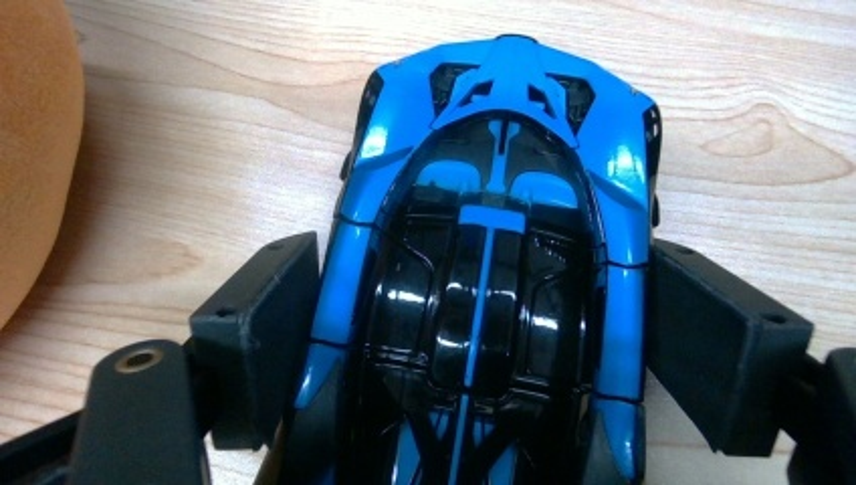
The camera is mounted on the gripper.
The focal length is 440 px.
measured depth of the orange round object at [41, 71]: 8.6 cm.
